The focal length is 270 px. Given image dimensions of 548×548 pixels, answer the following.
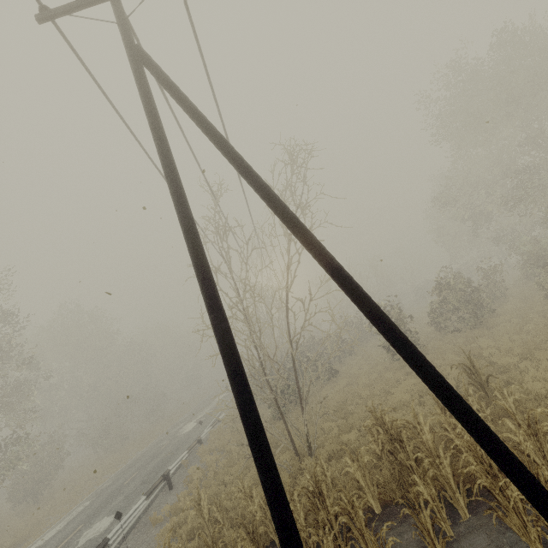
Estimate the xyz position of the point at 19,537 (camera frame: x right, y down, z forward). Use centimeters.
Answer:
(-1421, 1469, 1529)

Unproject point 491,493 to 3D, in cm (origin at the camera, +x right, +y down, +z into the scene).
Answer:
(396, 399, 498)

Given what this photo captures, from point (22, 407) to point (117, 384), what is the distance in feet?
48.2

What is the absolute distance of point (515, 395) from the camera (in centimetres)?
712

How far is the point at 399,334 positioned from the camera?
150 inches

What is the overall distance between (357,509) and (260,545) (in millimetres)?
2597

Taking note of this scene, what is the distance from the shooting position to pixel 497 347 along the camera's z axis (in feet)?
43.3

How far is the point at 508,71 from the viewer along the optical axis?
18406 mm

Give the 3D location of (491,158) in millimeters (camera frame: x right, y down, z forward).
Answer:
(17601, -9339, 22219)

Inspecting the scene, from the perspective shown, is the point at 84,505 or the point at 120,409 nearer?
the point at 84,505

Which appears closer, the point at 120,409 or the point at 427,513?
the point at 427,513

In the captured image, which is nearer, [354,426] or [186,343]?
[354,426]

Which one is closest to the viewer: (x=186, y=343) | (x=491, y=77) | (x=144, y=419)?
(x=491, y=77)

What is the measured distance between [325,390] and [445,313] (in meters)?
9.24

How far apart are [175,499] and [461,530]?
11.5m

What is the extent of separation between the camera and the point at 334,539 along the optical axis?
5871 mm

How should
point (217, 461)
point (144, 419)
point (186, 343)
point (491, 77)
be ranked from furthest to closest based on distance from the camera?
point (186, 343)
point (144, 419)
point (491, 77)
point (217, 461)

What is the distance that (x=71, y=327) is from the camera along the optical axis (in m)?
33.4

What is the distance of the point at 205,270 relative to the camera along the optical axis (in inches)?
163

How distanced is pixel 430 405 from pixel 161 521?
1130 cm

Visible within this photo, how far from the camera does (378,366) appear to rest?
1700 cm
